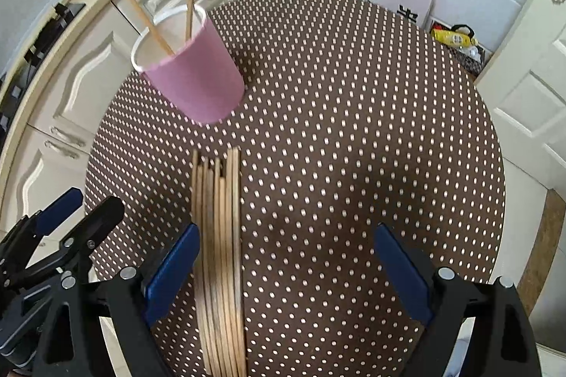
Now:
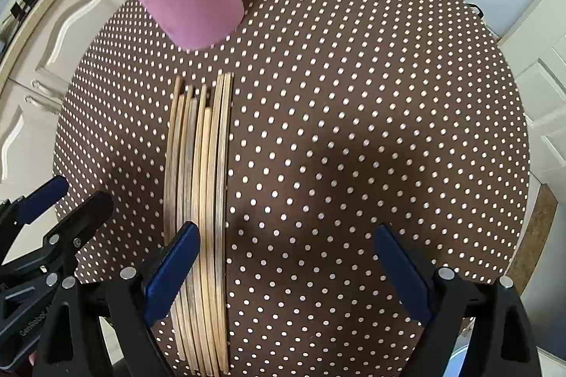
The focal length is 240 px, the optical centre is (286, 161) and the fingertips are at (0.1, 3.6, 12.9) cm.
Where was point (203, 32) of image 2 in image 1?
[211, 113]
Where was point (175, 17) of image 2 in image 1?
[187, 103]
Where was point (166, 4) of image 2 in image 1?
[178, 95]
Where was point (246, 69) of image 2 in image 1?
[250, 142]
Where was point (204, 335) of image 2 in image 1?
[227, 351]
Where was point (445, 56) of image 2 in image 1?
[431, 97]
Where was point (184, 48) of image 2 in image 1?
[197, 122]
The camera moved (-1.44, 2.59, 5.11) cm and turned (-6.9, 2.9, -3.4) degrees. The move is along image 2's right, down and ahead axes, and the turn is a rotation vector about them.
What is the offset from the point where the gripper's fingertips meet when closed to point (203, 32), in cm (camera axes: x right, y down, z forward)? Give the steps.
Same point in image 1: (211, 113)
Lens distortion: too large to triangulate
Estimated depth ≈ 17.5 cm
Right of the camera ≈ -7.1 cm
Down from the camera ≈ -11.0 cm
Offset = (right, down, depth) - fingertips = (-7.1, -11.0, 17.5) - (0.1, 3.6, 12.9) = (-7.2, -14.6, 4.6) cm
If I closed now, would that point be between the fingertips? no
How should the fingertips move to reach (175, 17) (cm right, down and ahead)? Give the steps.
Same point in image 1: (187, 103)
Lens distortion: too large to triangulate
Estimated depth ≈ 14.8 cm
Right of the camera ≈ -8.7 cm
Down from the camera ≈ -11.2 cm
Offset = (right, down, depth) - fingertips = (-8.7, -11.2, 14.8) - (0.1, 3.6, 12.9) = (-8.8, -14.8, 1.9) cm
If I closed now, would that point be between the fingertips? no
